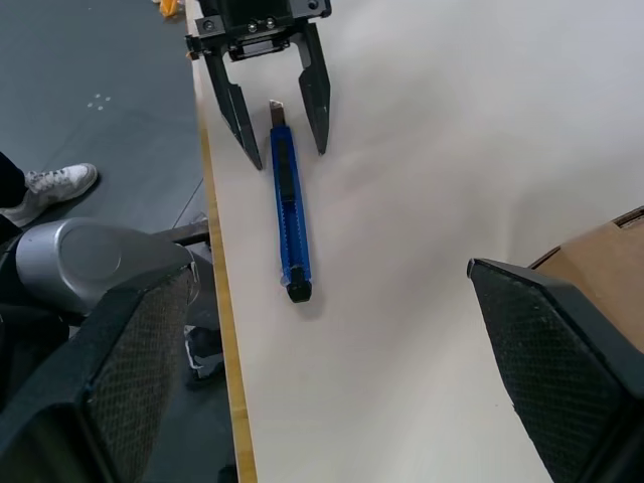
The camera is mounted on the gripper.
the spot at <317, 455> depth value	7.1 inches
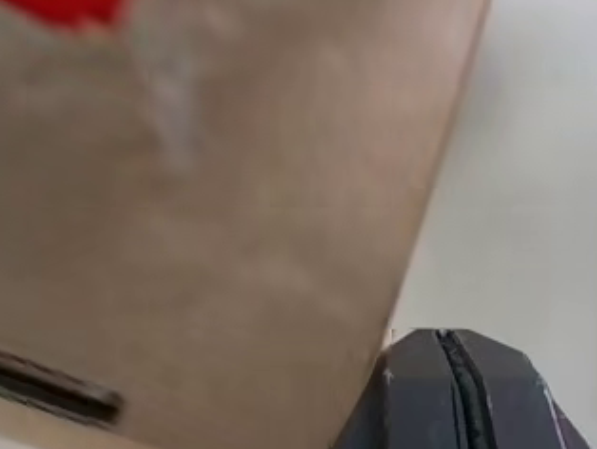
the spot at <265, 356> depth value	3.5 inches
